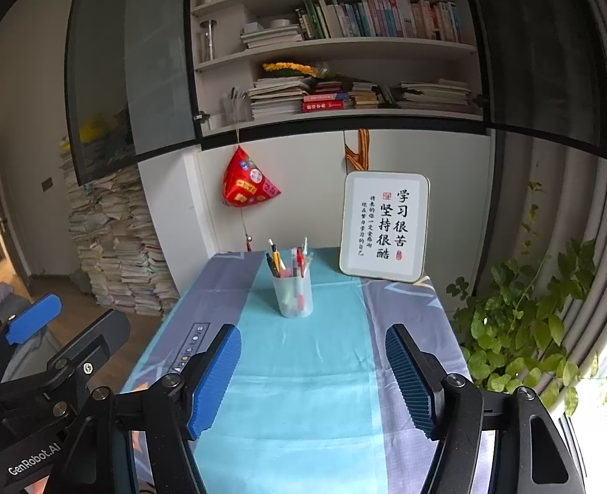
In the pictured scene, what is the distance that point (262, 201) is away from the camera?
0.91 meters

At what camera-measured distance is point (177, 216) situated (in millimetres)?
925

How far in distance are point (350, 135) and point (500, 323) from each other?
0.70 m

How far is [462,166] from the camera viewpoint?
0.76 metres

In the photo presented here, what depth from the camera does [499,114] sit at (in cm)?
62.7

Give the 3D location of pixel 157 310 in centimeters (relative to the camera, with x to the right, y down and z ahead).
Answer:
(-85.3, 35.5, 132.6)

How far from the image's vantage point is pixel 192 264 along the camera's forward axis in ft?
3.34

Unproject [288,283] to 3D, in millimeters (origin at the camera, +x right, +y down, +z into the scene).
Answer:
(-27, 63, 458)

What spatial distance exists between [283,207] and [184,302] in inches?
19.14

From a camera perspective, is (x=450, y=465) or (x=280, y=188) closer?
(x=450, y=465)

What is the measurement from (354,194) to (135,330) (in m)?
1.42

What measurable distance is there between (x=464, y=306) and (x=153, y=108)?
4.964 feet

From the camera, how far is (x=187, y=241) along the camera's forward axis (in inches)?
38.30

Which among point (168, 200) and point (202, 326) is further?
point (168, 200)

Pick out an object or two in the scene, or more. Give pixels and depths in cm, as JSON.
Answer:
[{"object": "plant", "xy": [526, 322], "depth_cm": 47.1}]

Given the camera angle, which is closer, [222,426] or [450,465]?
[450,465]

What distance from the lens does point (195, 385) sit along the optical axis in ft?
0.24

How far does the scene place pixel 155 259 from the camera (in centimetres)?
117.2
